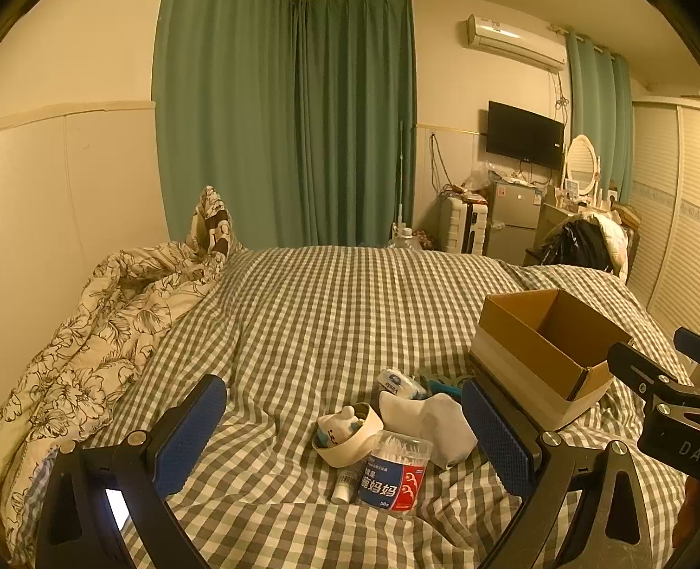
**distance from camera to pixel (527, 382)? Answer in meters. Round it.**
0.27

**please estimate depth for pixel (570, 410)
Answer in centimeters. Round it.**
22

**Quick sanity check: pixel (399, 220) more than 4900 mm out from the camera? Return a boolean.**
False

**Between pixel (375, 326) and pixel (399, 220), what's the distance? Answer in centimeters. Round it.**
189

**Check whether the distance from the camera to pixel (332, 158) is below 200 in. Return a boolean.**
True

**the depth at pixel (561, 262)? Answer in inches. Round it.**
45

